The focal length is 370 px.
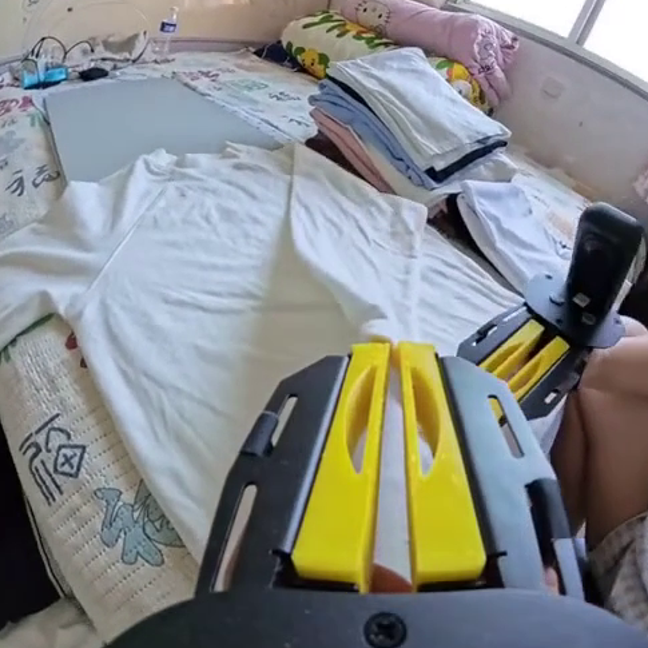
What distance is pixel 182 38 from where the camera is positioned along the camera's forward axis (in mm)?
2005

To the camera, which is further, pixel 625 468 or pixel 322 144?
pixel 322 144

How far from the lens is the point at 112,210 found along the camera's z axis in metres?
0.636

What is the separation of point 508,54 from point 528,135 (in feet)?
1.795

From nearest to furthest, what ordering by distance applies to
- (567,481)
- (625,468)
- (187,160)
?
1. (625,468)
2. (567,481)
3. (187,160)

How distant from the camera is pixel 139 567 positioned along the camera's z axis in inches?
11.33

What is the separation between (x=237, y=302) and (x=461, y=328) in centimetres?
35.3

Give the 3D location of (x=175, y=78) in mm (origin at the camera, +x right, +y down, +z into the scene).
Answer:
(-737, -1130, 1487)

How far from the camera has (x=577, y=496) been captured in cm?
58.5

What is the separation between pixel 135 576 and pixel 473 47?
2.277 meters

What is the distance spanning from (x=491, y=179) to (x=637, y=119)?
1659 mm

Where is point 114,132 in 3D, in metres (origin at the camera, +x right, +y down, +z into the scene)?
(-0.620, -0.537, 0.920)

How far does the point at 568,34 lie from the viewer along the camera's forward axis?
5.485 feet

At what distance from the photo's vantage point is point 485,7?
1.996 metres

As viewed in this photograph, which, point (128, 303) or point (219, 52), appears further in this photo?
point (219, 52)

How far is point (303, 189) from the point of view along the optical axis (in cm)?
81.1

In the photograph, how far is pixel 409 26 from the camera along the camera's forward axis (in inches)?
66.45

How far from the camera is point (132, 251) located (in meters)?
0.568

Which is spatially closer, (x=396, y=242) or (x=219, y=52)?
(x=396, y=242)

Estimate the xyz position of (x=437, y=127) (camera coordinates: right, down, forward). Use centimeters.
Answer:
(27.7, -51.4, 86.3)

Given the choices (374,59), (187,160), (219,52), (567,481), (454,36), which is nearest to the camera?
(567,481)

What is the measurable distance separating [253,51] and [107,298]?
250.7cm

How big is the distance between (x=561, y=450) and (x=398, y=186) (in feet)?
2.337
